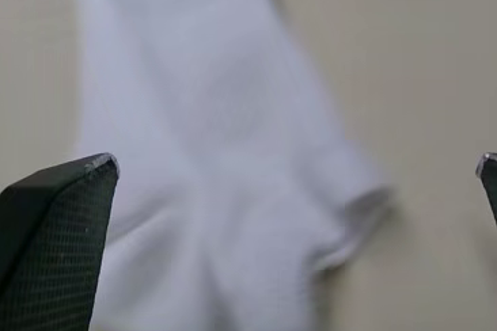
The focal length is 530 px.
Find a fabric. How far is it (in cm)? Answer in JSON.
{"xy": [247, 196], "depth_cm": 14.9}
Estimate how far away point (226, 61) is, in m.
0.186
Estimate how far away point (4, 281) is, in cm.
6.0
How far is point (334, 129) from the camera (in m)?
0.164
